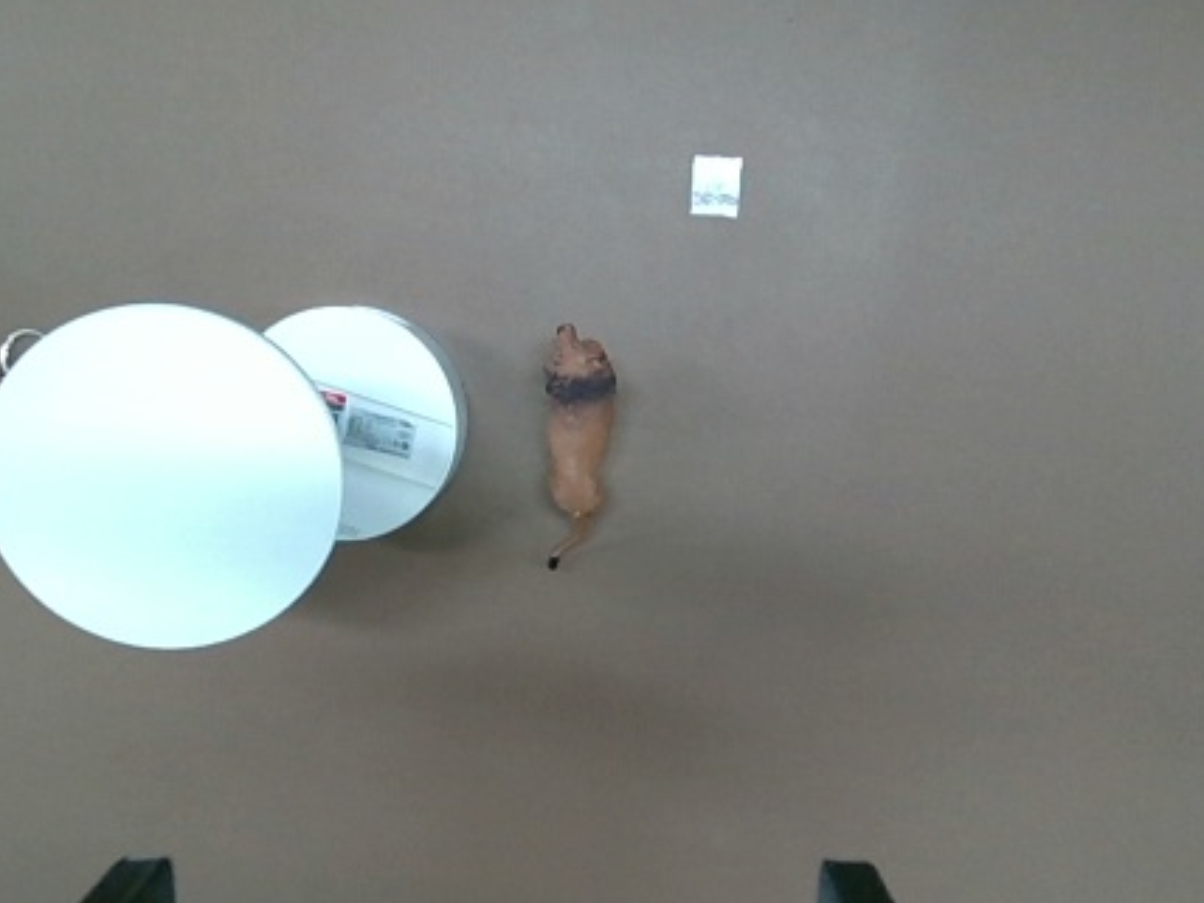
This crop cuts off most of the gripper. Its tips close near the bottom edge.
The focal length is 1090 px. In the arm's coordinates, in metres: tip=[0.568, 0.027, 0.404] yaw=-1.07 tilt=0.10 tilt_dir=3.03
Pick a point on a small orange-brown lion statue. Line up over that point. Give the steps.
Small orange-brown lion statue: at (580, 375)
Spot straight below the gripper: (592, 464)
Gap right in the image ≈ -0.003 m
Gap up in the image ≈ 0.048 m
Image right, in the arm's axes = (cos(yaw), sin(yaw)) = (cos(-1.07), sin(-1.07)) = (0.480, -0.877)
Image up, in the arm's axes = (-sin(yaw), cos(yaw)) = (0.877, 0.480)
Move = gap right * image right + gap up * image up = -0.003 * (0.480, -0.877) + 0.048 * (0.877, 0.480) = (0.041, 0.026) m
New position = tip + move = (0.568, 0.027) + (0.041, 0.026) = (0.609, 0.053) m
Length of the move = sqrt(0.041^2 + 0.026^2) = 0.049 m
Lined up before the move (within 0.02 m)? 0.049 >= 0.02, so no
